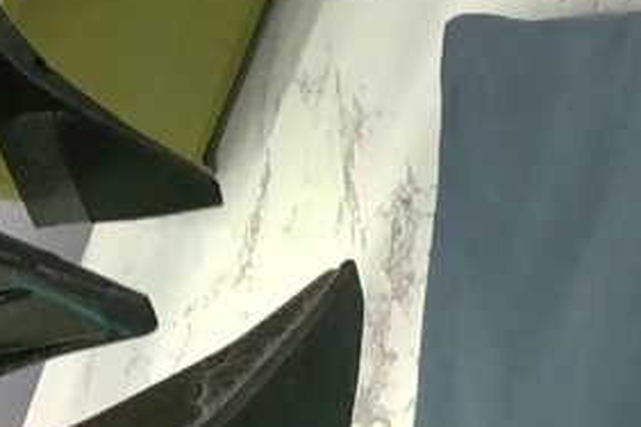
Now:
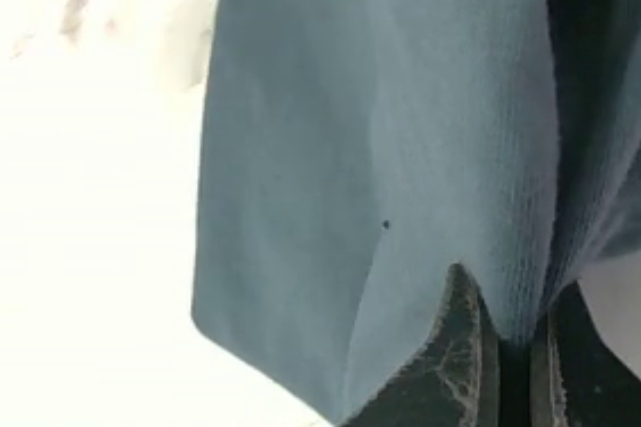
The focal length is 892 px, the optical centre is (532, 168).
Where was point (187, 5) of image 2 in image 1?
out of view
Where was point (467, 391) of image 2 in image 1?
on the gripper
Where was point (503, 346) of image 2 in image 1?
on the gripper
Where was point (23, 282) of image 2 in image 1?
out of view
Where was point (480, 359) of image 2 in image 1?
on the gripper
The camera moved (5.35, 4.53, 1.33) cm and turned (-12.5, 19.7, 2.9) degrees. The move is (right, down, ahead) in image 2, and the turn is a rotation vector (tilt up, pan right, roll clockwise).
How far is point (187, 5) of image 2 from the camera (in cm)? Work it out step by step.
Same point in image 1: out of view, so can't triangulate
Depth by eye ≈ 33.3 cm
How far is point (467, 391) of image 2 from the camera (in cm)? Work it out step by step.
Same point in image 1: it moves with the camera, so can't triangulate
Depth by eye ≈ 9.3 cm
